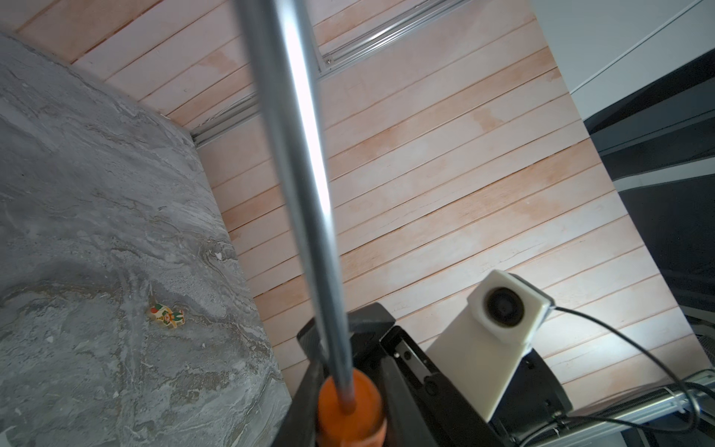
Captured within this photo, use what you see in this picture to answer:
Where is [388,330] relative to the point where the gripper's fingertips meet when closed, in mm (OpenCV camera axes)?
(30, 20, 97)

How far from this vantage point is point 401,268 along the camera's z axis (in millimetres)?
671

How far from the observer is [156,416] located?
314 millimetres

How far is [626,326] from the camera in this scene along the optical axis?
24.10 inches

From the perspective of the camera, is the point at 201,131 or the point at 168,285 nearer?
the point at 168,285

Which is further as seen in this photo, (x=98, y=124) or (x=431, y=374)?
(x=98, y=124)

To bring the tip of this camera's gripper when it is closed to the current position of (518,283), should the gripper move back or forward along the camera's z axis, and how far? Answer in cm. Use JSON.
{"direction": "forward", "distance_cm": 5.6}

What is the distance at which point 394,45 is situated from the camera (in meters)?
0.668

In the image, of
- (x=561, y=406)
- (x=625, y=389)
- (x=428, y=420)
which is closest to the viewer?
(x=428, y=420)

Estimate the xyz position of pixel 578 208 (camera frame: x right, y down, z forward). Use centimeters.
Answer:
(57.4, -5.2, 62.6)

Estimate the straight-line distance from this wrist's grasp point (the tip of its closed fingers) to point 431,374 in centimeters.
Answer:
9.4

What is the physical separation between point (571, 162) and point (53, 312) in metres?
0.973

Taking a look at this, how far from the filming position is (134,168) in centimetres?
43.5

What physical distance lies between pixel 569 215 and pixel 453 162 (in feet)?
1.019

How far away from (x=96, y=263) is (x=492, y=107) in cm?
83.9

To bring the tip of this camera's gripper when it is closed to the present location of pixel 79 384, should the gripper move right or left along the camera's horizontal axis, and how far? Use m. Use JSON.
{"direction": "left", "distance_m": 0.277}

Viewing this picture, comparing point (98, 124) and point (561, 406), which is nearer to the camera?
point (561, 406)

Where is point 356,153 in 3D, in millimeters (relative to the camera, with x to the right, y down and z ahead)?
(18, -196, 681)

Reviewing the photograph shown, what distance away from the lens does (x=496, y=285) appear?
15.8 cm

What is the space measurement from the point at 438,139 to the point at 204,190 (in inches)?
23.79

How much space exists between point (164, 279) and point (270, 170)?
1.256ft

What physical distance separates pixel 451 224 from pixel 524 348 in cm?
54.7

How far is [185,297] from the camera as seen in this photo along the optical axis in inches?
16.89

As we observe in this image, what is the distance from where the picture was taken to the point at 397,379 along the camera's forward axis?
81 mm

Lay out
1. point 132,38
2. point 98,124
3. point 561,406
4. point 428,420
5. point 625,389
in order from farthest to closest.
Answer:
point 625,389 → point 132,38 → point 98,124 → point 561,406 → point 428,420

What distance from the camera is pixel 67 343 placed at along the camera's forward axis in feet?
0.855

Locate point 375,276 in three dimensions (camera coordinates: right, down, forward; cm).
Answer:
(7.0, 11.7, 67.7)
